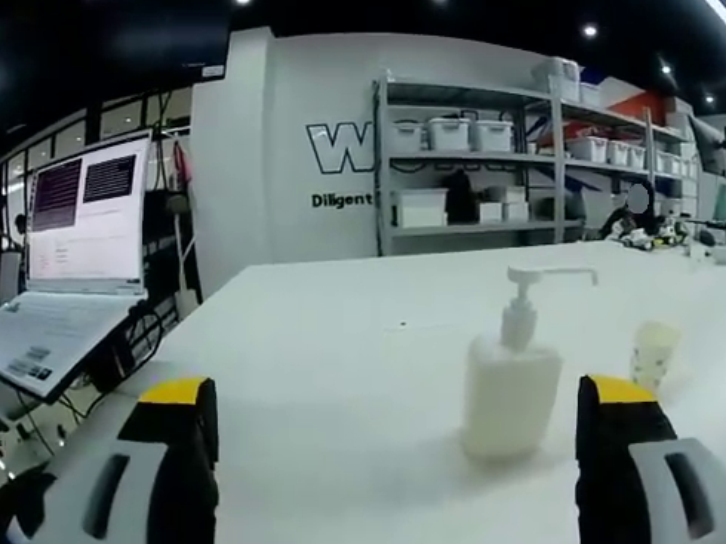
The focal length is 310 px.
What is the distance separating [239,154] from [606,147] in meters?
3.763

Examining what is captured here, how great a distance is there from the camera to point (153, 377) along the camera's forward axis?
0.403 meters

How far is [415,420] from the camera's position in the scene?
1.076 ft

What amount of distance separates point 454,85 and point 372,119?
0.893 m

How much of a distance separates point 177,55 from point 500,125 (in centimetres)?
243.4

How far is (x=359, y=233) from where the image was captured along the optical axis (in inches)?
118.49

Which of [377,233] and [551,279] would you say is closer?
[551,279]

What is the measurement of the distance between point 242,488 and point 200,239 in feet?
9.334

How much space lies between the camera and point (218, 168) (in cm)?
250.6

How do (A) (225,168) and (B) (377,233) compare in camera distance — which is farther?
(B) (377,233)

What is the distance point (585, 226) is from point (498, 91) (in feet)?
4.903

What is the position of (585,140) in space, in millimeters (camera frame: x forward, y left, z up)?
(2443, -2314, 1350)

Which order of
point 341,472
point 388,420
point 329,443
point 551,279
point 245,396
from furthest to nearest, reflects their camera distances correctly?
point 551,279 > point 245,396 > point 388,420 > point 329,443 > point 341,472

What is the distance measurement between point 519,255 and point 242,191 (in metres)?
2.340

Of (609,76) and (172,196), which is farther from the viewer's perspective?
(609,76)

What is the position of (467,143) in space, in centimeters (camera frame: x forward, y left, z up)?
(216.5, -79.3, 98.9)

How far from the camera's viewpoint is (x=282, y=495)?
227 millimetres

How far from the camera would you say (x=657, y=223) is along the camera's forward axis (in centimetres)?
116.0

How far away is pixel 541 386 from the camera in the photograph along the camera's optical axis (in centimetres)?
22.3

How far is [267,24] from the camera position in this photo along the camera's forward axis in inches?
88.19

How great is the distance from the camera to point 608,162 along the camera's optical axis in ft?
8.187

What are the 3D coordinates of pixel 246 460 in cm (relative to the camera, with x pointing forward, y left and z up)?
(26.8, 12.6, -19.7)

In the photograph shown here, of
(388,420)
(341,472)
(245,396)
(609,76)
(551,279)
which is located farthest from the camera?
(609,76)
